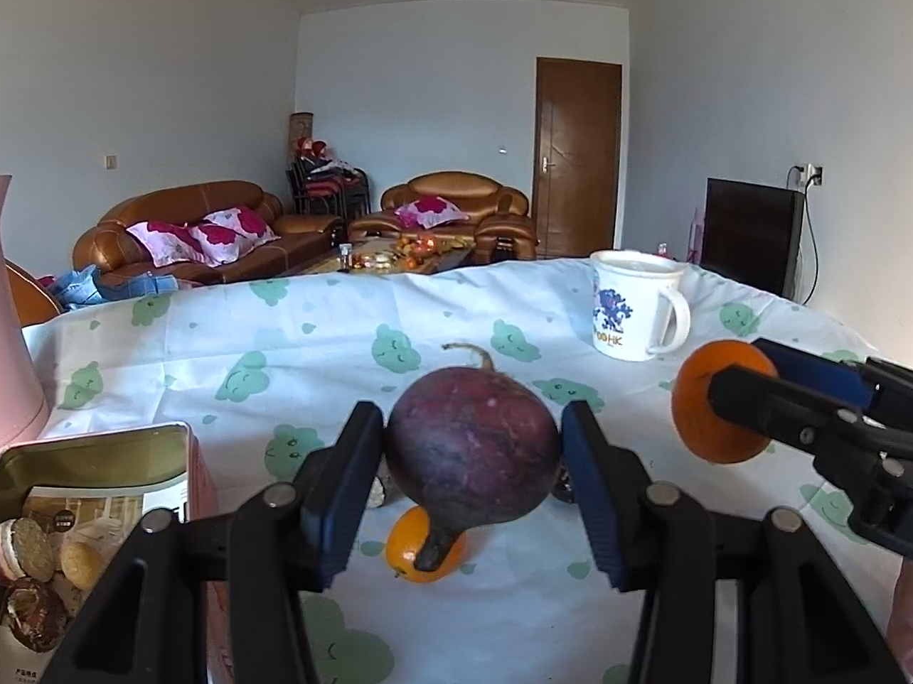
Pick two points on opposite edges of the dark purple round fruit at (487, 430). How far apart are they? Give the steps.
Physical size ≈ 4.5 cm
Edge pixels: (395, 485), (540, 399)
Size in pixels = √((540 − 395)² + (485 − 399)²) = 169 px
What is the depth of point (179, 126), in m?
2.561
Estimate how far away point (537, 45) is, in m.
3.828
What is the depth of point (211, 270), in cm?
202.3
